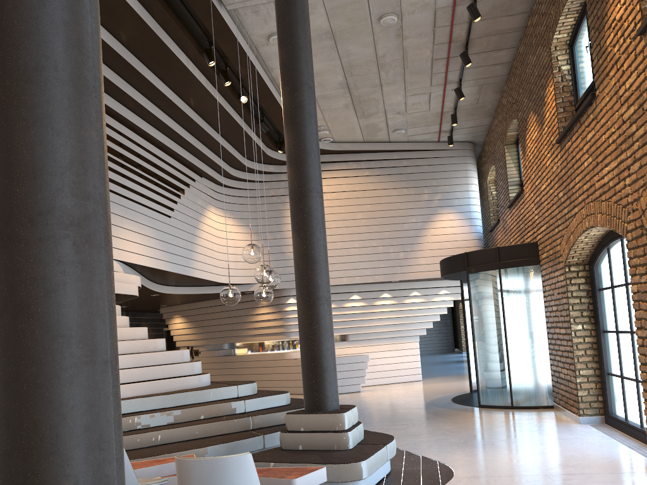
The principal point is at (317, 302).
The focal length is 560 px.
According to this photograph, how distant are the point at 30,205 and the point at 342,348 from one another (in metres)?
13.9

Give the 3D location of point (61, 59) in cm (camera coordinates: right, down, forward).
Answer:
(-72, -69, 158)

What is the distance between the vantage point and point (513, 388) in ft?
30.9

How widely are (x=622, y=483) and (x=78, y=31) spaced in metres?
5.28

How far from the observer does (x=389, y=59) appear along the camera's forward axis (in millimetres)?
9619

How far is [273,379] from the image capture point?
14886 mm

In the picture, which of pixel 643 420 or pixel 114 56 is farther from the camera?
pixel 114 56

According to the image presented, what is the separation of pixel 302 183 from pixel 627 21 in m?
3.34

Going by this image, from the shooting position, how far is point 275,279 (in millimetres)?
4616

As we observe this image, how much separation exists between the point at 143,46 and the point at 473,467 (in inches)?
278

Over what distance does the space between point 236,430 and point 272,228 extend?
782cm

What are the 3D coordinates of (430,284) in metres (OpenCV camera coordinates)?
(3.04, -0.49, 14.91)

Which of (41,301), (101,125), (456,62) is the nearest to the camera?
(41,301)

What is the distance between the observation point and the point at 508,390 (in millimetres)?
9471

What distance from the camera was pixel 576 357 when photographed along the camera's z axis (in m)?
7.75

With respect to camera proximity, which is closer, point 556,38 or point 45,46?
point 45,46

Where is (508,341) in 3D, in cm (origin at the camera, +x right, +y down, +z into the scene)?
(325, 66, 947)

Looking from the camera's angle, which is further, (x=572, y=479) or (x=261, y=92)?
(x=261, y=92)

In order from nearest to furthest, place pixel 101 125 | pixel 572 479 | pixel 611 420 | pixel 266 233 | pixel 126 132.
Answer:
pixel 101 125
pixel 572 479
pixel 611 420
pixel 126 132
pixel 266 233

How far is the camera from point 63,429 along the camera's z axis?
1494 mm

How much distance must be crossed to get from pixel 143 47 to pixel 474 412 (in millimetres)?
7661

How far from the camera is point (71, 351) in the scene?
1.52 m

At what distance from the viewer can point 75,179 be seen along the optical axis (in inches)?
62.1
